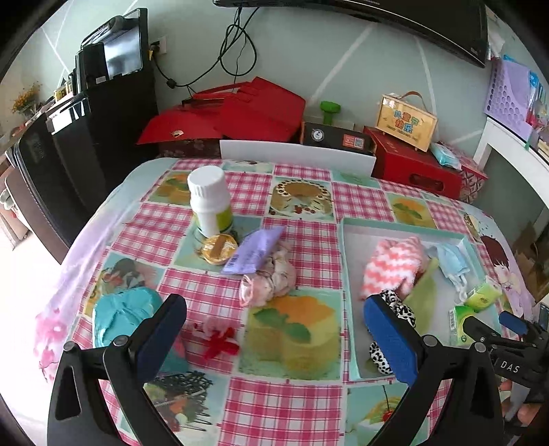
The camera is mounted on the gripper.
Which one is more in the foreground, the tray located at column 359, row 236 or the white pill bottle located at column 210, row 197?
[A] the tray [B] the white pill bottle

[B]

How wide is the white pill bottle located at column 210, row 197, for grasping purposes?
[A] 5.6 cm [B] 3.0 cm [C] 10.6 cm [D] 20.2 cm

[A]

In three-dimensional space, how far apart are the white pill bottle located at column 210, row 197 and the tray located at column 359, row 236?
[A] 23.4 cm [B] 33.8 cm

[A]

